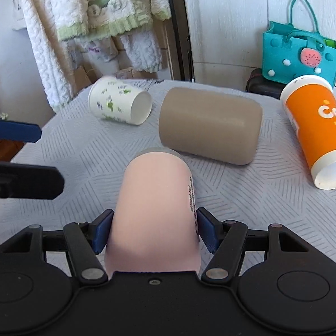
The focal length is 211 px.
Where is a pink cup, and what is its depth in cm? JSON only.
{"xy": [156, 209], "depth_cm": 11.8}
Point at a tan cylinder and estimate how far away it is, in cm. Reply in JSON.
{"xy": [209, 126], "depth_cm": 20.1}
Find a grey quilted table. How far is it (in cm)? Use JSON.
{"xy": [250, 209], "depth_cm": 19.0}
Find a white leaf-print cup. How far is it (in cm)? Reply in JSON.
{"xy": [121, 102], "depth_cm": 28.1}
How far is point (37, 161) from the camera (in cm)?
30.1
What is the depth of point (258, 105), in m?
0.192
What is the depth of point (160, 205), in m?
0.120
